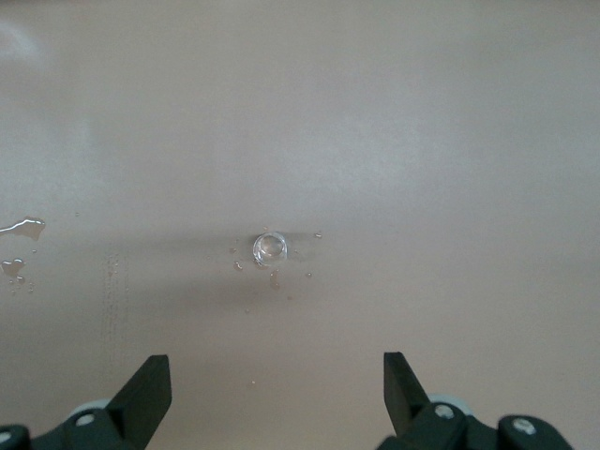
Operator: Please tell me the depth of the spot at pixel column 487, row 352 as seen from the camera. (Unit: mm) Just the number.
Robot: 647
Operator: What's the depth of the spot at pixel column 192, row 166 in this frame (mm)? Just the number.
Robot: 604
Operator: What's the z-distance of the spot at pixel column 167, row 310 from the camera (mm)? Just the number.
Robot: 624
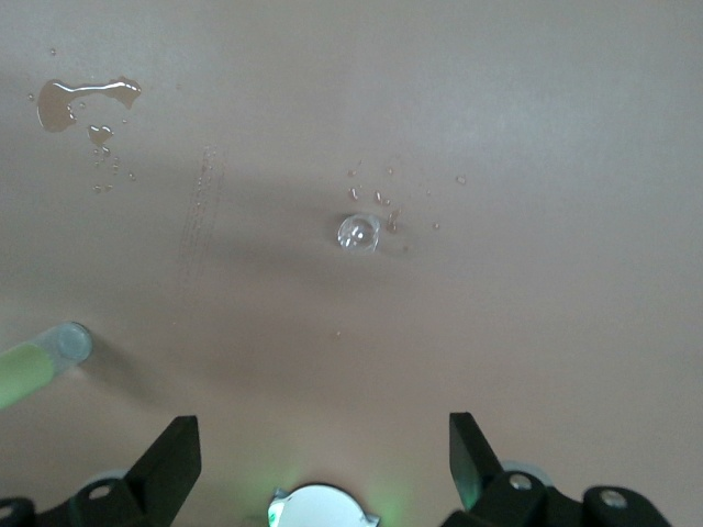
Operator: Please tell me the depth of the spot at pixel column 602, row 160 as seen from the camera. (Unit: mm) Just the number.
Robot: 538
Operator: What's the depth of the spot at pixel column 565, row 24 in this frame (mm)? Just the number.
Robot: 504
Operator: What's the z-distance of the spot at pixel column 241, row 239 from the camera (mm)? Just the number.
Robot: 629
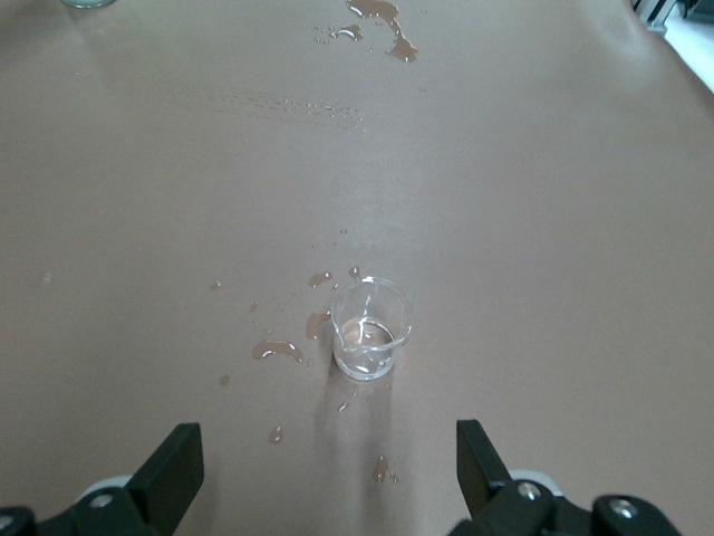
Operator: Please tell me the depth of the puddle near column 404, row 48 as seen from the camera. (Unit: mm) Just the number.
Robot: 546
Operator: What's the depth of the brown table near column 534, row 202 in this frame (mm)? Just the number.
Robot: 406
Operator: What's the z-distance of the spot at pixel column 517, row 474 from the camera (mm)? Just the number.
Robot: 267
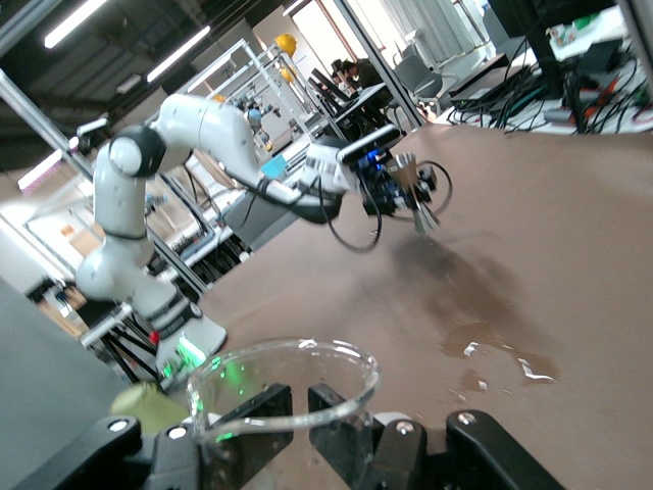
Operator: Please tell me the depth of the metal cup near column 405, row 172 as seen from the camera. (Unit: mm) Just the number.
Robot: 657
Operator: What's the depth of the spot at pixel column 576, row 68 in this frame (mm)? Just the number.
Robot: 915
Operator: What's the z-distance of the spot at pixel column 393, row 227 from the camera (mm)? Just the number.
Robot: 993
